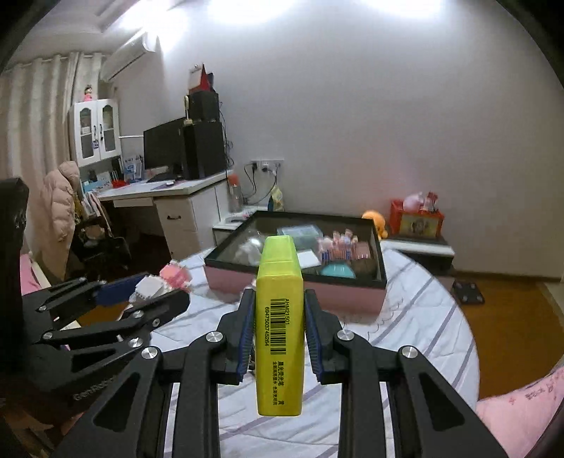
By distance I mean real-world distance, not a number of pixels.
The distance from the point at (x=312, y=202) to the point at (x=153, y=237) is 1815 mm.
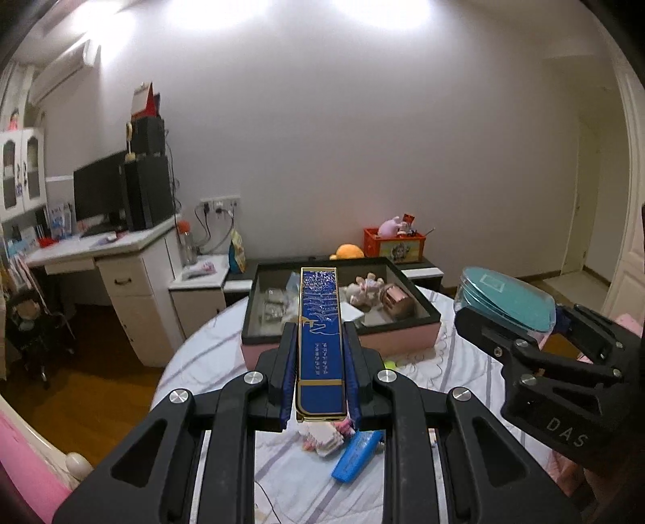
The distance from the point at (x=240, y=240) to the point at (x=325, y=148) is 700 mm.
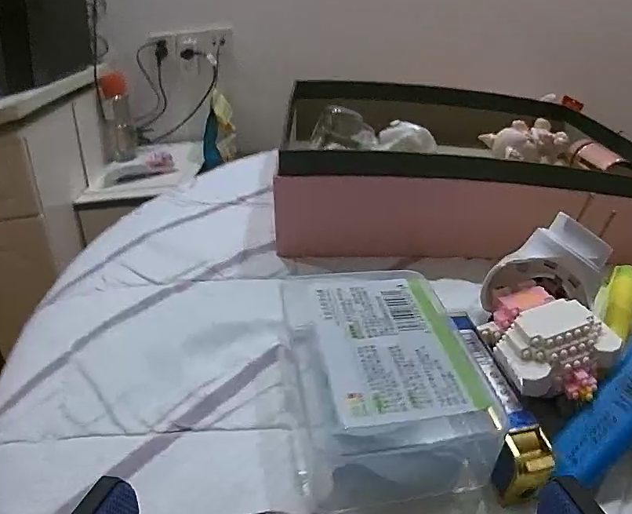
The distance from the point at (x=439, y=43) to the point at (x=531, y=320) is 1319 mm.
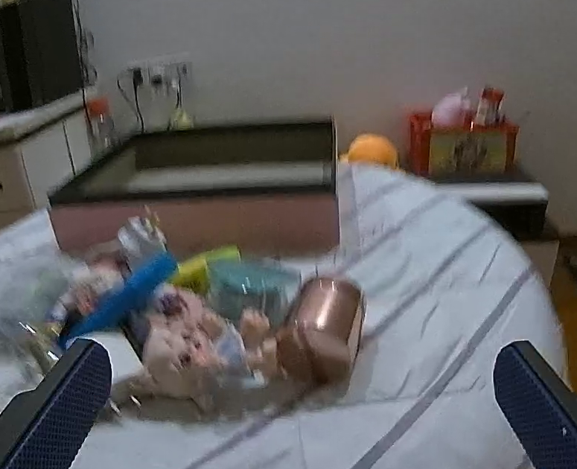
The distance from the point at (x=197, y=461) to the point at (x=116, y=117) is 1574 mm.
